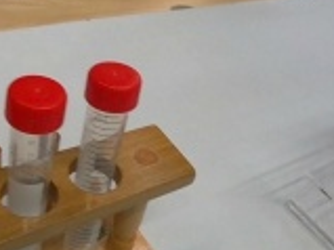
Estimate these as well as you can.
(1) what depth is the light wooden tube rack @ (95,219) at
(in centimeters)
Solution: roughly 18.6 centimeters
(2) What's the distance from my viewpoint to the spot at (206,51)? (in centimeters)
Solution: roughly 46.5 centimeters
(3) Depth estimate for the spot at (307,61), please. (in centimeters)
Solution: roughly 50.0 centimeters
(4) For this image, is the camera closer to the spot at (102,23) or not, when compared with the spot at (17,42)?
Solution: no
(5) The spot at (328,112) — depth? (in centimeters)
Solution: roughly 43.9 centimeters
(6) Along the viewing direction, how far away is the spot at (97,97)? (in centimeters)
Solution: roughly 16.7 centimeters
(7) how far is it the light wooden tube rack @ (95,219) to the spot at (307,61)
(in centimeters)
Solution: roughly 37.6 centimeters
(8) how far is the spot at (102,23) from the spot at (206,51) in real life
(in centimeters)
Solution: roughly 10.9 centimeters
